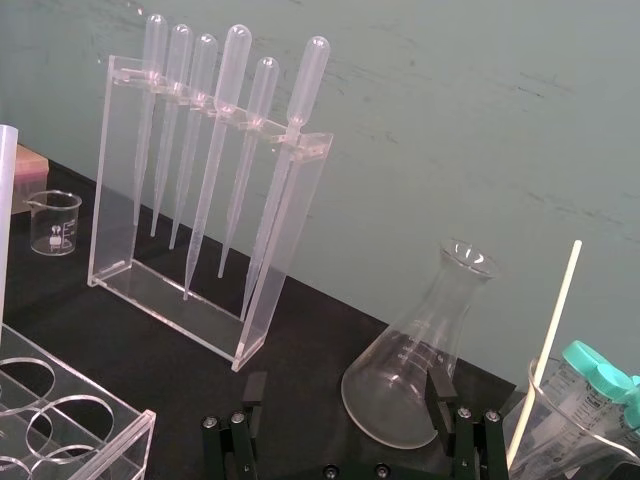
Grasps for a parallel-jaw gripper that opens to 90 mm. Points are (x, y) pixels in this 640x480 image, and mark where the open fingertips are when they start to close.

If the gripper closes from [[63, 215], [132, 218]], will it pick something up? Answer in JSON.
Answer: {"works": false, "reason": "finger_hits_object"}

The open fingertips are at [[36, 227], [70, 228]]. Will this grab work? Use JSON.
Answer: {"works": false, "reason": "too_narrow"}

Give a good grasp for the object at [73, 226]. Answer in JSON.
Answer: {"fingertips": [[10, 226], [92, 229]]}

